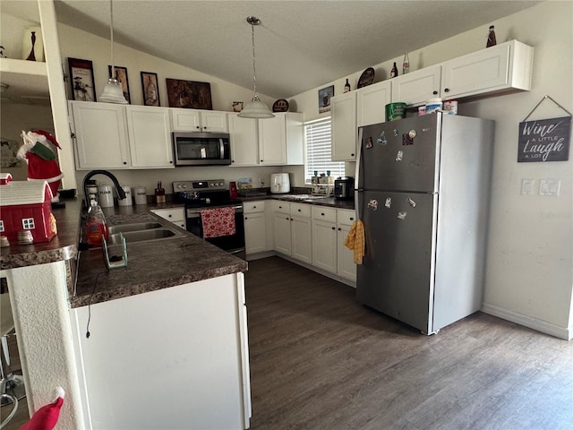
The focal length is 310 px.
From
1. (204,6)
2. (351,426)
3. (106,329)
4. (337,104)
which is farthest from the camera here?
(337,104)

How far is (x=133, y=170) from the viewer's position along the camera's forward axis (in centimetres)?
390

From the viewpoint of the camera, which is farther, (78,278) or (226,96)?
(226,96)

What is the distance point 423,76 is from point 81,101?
3.38 m

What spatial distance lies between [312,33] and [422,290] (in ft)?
7.99

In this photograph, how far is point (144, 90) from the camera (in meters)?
3.81

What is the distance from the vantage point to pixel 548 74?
2.17 m

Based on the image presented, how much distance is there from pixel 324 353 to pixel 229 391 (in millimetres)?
937

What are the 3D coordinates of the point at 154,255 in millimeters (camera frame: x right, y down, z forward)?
(-612, 189, 1442)

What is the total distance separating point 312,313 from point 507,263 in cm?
164

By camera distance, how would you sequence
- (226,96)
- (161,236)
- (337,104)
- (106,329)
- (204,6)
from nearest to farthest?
(106,329), (161,236), (204,6), (337,104), (226,96)

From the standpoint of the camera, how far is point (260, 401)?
5.64ft

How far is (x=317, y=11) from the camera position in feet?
8.29

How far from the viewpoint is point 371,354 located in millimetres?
2105

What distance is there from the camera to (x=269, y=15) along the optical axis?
8.76 ft

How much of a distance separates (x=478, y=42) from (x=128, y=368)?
317 centimetres

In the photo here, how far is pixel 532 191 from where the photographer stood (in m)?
2.32

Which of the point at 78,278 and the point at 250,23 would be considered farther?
the point at 250,23

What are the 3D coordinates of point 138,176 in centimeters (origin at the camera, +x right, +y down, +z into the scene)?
(-187, -48, 394)

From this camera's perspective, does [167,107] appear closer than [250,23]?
No

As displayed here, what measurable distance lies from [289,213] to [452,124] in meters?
2.26

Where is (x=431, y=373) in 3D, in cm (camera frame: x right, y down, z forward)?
(89, 97, 190)

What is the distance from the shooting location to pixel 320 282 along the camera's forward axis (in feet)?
11.3
